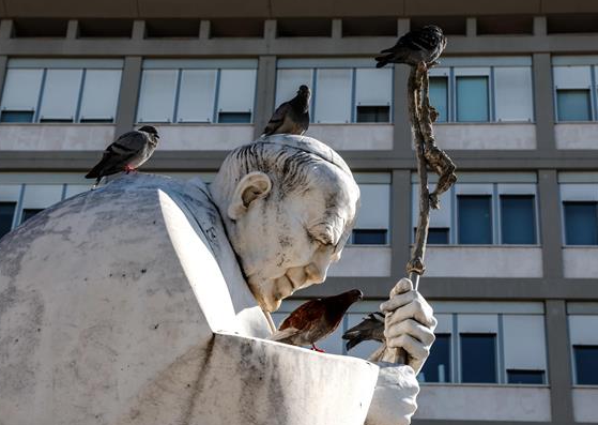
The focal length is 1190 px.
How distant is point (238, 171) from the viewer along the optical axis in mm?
3329

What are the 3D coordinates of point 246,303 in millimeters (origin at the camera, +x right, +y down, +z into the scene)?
(-142, 246, 3221)

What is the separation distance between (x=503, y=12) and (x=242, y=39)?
18.7ft

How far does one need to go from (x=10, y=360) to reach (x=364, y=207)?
846 inches

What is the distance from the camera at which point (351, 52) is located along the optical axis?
2569cm

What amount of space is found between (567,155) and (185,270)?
2236 centimetres

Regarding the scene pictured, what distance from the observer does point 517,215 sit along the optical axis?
950 inches

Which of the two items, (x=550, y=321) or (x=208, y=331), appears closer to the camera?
(x=208, y=331)

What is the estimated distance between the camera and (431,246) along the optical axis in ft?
78.1

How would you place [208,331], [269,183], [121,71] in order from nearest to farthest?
[208,331]
[269,183]
[121,71]

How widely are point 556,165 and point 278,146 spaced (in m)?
21.5

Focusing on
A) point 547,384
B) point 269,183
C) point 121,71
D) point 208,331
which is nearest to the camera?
point 208,331

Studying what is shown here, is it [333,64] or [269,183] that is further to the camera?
[333,64]

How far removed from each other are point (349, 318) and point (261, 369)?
65.3 feet

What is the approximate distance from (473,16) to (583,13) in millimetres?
2351

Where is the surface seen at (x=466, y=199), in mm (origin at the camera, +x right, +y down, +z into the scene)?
(3437, -263, 24390)

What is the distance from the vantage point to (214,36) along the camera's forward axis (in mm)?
26421

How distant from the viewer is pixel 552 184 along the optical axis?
2410 centimetres

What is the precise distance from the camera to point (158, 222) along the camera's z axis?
2.85 meters

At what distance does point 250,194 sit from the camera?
3264mm

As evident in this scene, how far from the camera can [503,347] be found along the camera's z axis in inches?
890

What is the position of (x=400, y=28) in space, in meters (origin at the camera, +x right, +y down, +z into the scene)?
(2.18, -3.95, 25.60)

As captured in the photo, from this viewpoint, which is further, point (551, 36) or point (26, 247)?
point (551, 36)
